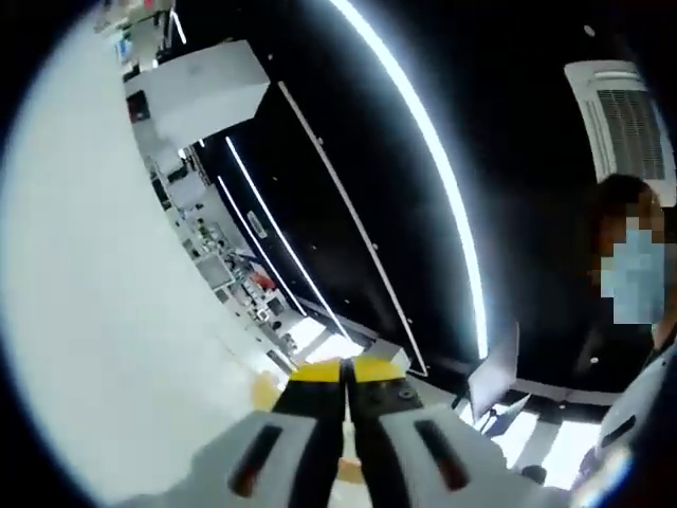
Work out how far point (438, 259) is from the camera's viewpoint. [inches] 100.5
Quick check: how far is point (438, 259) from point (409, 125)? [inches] 62.4
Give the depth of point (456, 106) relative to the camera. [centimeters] 142.6
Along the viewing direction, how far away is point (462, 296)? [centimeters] 258.5
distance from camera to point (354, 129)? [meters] 2.247
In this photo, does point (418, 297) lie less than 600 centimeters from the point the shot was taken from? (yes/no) Yes
